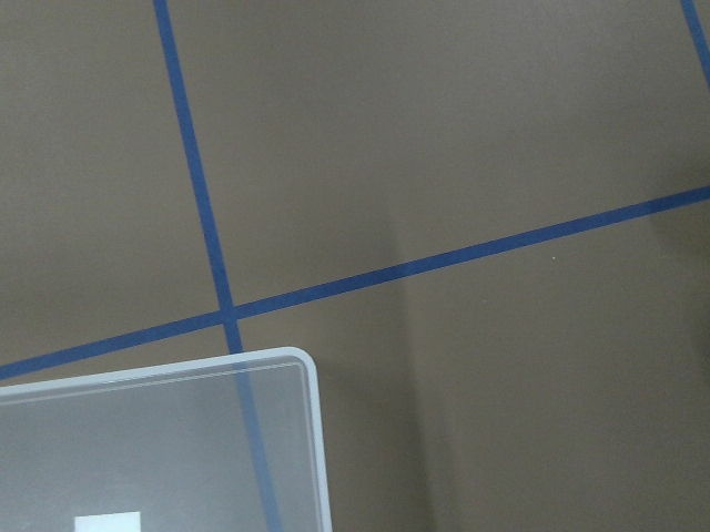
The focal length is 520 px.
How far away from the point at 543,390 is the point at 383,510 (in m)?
0.141

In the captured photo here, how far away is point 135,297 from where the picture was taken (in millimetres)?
370

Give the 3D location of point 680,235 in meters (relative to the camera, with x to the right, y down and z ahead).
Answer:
(0.241, -0.025, 0.382)

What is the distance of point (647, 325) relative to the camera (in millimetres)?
374

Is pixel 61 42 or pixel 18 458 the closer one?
pixel 18 458

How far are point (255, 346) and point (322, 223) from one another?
101mm

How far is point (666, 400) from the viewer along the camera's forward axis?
369 millimetres

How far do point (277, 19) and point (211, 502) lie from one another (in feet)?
1.166

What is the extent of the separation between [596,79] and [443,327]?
0.732ft

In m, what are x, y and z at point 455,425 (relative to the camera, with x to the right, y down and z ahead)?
(0.071, 0.110, 0.365)

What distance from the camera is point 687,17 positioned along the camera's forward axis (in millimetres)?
399

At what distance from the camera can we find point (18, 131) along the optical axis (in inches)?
14.93

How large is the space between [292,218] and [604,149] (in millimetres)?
239

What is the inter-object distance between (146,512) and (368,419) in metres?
0.165

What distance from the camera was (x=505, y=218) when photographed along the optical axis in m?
0.380

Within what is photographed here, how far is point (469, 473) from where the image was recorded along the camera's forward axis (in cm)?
36.2

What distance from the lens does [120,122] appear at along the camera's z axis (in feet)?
1.251

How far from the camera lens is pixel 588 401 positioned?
0.368 meters

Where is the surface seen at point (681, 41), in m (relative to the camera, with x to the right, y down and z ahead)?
(0.252, -0.176, 0.397)

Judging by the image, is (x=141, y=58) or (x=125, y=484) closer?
(x=125, y=484)
